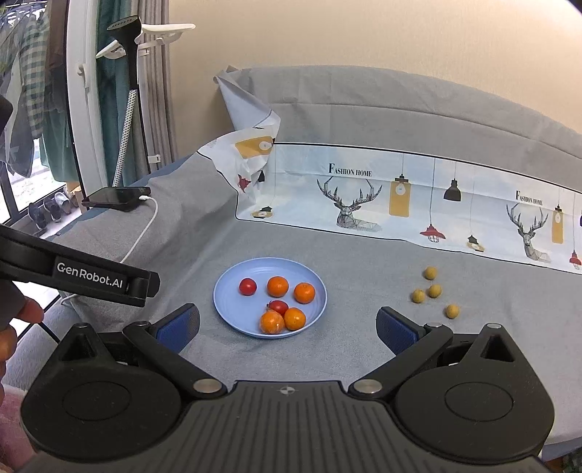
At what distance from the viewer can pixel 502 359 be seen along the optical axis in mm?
63

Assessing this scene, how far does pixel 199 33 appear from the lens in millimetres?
819

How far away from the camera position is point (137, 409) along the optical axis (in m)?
0.043

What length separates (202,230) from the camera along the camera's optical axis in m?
0.576

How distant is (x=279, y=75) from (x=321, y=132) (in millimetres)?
230

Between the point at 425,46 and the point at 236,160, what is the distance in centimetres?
73.0

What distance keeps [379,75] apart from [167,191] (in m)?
0.650

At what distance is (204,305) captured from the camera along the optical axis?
0.459 metres

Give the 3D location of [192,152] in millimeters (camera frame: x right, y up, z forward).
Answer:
(-431, 402, 1109)

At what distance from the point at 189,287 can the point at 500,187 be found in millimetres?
878

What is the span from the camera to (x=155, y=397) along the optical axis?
49mm

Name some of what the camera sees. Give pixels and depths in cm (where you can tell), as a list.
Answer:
- blue plate (232, 312): 44.9 cm
- glass door (78, 108)
- black phone (114, 198): 42.9 cm

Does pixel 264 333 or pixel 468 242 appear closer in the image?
pixel 264 333

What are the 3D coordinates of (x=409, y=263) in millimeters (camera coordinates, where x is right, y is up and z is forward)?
(273, -46, 578)

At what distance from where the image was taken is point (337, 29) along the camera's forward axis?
2.289 feet

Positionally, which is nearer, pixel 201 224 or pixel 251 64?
pixel 201 224

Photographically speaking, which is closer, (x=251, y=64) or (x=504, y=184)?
(x=504, y=184)

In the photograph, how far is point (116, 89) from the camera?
72.3 cm
